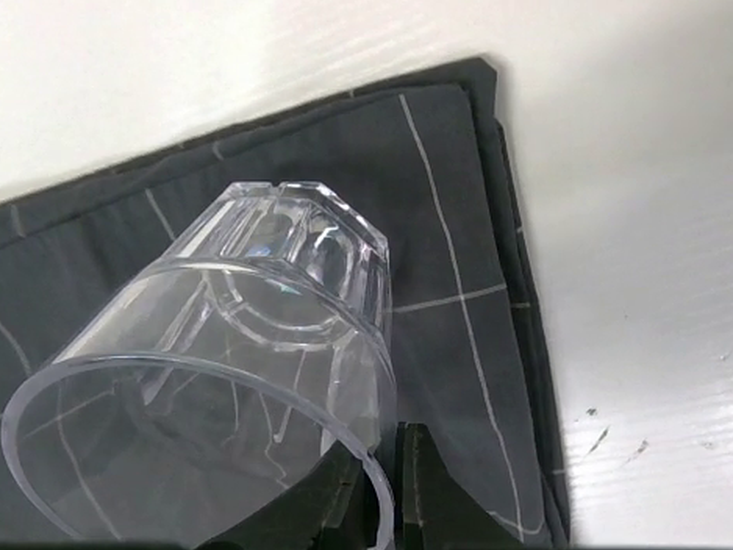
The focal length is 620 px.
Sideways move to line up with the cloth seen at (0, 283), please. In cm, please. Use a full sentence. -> Lining my fingers up with the cloth seen at (0, 283) takes a sideways move of 15.7 centimeters to the left.
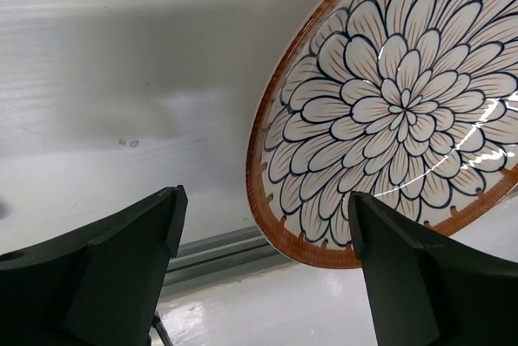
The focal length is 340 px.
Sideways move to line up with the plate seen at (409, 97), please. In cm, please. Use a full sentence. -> Lining my fingers up with the plate seen at (409, 97) takes a sideways move of 7.9 centimeters to the right.
